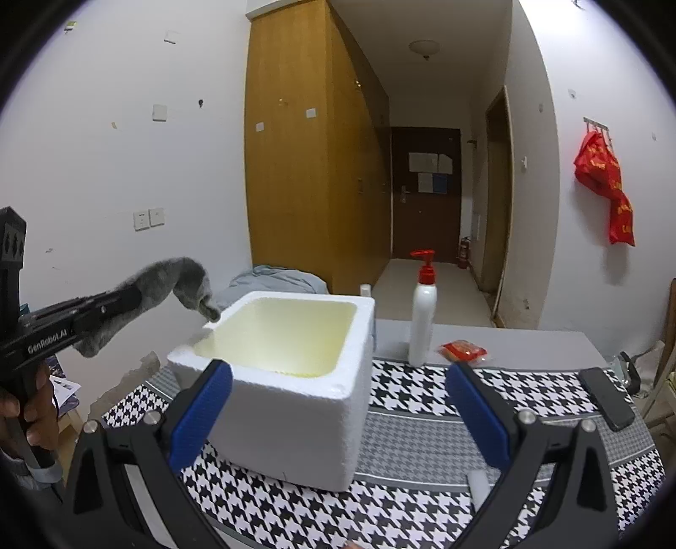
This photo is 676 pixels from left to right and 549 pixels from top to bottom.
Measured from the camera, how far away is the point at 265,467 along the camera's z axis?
223 mm

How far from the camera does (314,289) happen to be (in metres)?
1.485

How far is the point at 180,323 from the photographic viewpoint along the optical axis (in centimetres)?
116.3

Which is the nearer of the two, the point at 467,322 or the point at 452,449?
the point at 452,449

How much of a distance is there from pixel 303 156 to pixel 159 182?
2.677 ft

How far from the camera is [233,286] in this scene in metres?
1.487

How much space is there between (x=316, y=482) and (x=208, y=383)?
0.692 ft

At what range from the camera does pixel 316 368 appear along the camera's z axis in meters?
0.353

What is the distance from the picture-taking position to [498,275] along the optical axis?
7.937 ft

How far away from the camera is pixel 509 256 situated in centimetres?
174.0

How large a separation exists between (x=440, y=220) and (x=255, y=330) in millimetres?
3746

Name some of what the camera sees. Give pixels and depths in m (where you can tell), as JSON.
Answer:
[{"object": "sock", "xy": [186, 279], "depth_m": 0.189}, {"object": "white pump bottle", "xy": [423, 321], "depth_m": 0.396}, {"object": "houndstooth cloth", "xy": [423, 422], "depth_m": 0.308}, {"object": "red packet", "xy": [463, 351], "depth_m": 0.421}, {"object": "black phone", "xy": [606, 397]}]

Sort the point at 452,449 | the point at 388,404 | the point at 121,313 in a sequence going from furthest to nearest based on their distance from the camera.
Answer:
the point at 388,404, the point at 452,449, the point at 121,313

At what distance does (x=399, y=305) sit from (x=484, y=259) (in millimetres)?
1143

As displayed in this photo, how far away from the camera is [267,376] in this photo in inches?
7.11

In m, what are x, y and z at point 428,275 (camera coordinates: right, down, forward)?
(0.143, -0.020, 0.394)

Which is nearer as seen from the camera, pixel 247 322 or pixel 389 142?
pixel 247 322

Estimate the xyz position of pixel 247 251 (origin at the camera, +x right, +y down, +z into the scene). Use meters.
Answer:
(-0.620, -0.248, 1.674)
